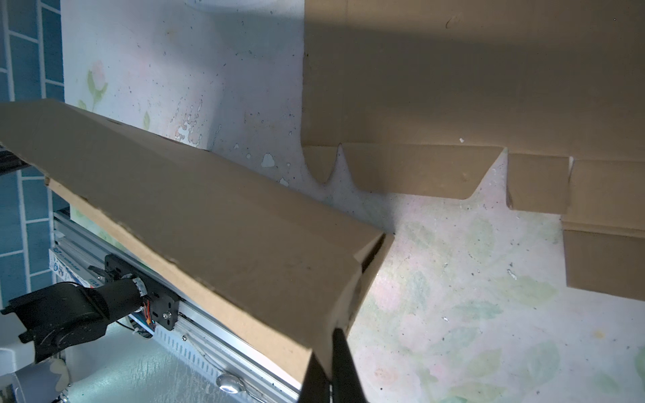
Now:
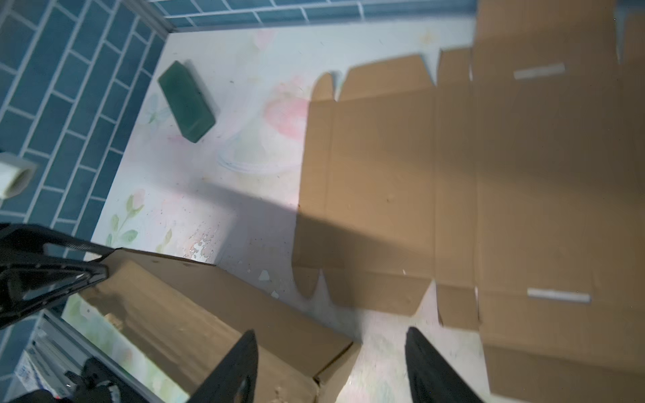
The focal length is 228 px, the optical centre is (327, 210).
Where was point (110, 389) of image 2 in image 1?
[134, 280]
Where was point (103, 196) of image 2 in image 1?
[60, 79]
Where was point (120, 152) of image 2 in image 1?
[56, 11]
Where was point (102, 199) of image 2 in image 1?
[60, 84]
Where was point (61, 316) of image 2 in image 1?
[71, 218]
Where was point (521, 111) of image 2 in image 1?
out of view
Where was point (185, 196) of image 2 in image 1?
[152, 63]
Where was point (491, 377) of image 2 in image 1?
[570, 268]
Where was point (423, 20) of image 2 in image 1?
out of view
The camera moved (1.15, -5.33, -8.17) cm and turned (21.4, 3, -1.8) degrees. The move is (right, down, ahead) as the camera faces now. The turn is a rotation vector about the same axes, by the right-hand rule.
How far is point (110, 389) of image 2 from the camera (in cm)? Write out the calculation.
In image 1: (134, 280)
Lens distortion: small, but non-square pixels can throw off triangulation
Depth by eye ≈ 41.4 cm
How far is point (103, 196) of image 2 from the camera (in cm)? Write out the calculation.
In image 1: (60, 79)
Lens distortion: small, but non-square pixels can throw off triangulation
Depth by eye ≈ 60.1 cm
